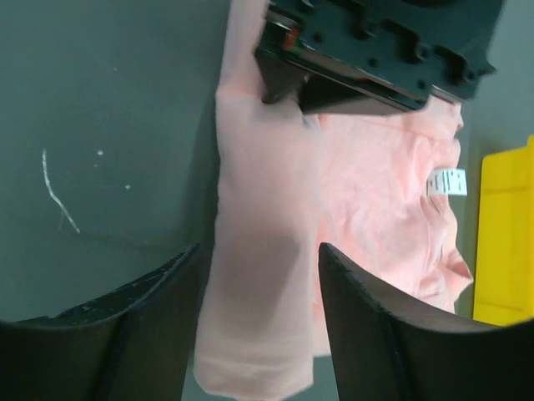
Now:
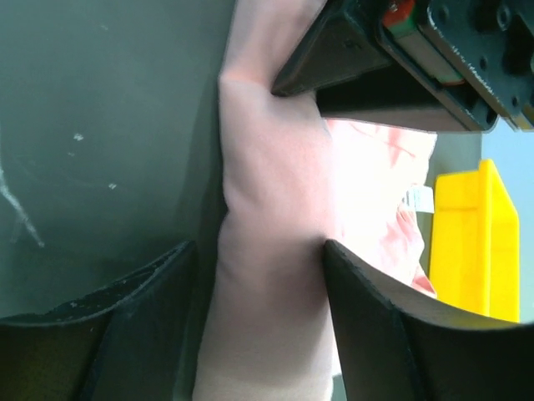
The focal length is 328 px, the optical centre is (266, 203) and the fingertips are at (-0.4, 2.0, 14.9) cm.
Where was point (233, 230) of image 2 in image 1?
[225, 225]
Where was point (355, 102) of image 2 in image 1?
[323, 98]
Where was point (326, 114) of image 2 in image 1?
[310, 111]
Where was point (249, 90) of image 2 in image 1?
[239, 100]
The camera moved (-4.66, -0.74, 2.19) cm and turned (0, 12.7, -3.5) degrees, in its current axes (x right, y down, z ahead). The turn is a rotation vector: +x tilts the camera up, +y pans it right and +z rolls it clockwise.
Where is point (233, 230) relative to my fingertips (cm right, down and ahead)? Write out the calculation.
Same point in image 1: (225, 225)
Lens distortion: small
With the camera's turn undone = (225, 225) rotated by (0, -12.7, 3.5) degrees = (146, 221)
Disparity in x = 146 - 233 = -87 px
Pixels from centre = 146 - 266 = -120 px
Depth = (focal length · move right - pixels from centre · move ahead) / disparity = (328 · (-4.66) - (-120) · 2.19) / (-87) = (-1528.48 - (-262.8)) / (-87) = -1265.68 / (-87) = 14.5 cm
Right of the camera = (x - centre x) · depth / focal length = (233 - 266) · 14.5 / 328 = -1.5 cm
Down from the camera = (y - centre y) · depth / focal length = (230 - 203) · 14.5 / 328 = 1.2 cm
Offset = (right, down, depth) - fingertips = (-1.5, 1.2, 14.5) - (-0.4, 2.0, 14.9) = (-1.1, -0.8, -0.4) cm
Between the fingers? yes
